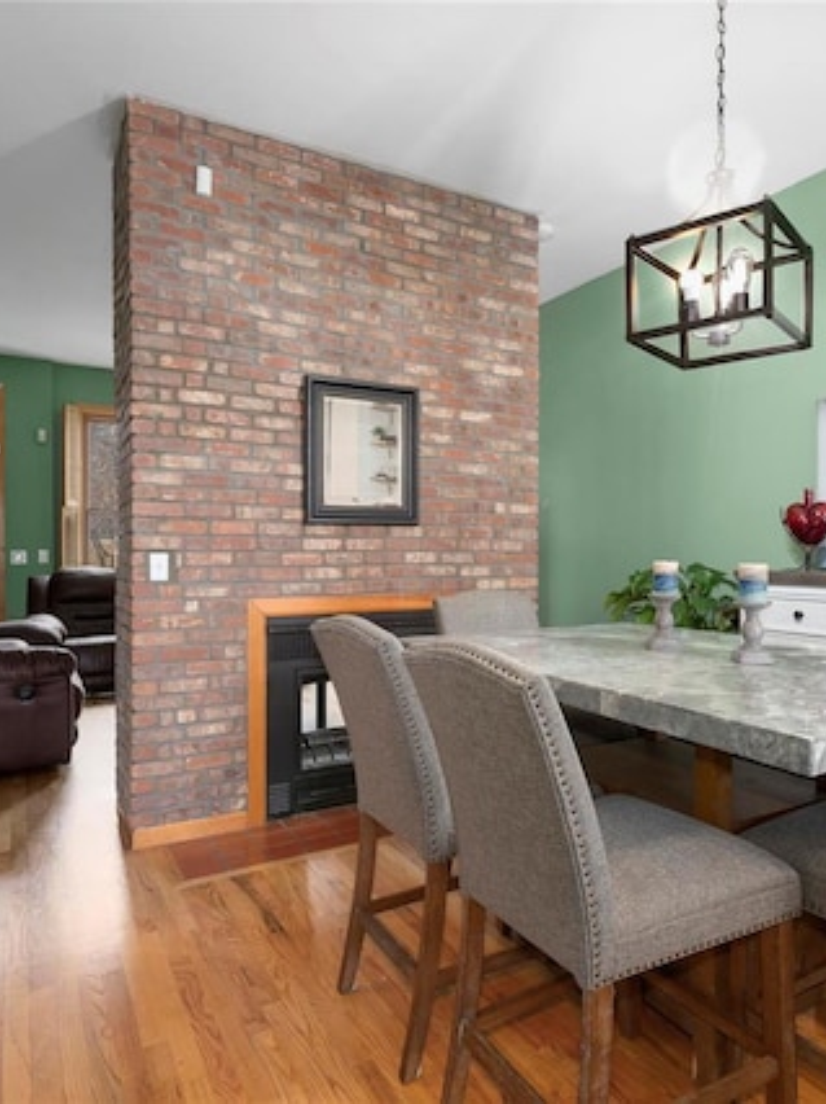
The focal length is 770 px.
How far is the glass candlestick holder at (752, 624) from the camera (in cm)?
190.9
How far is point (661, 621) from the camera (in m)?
2.281
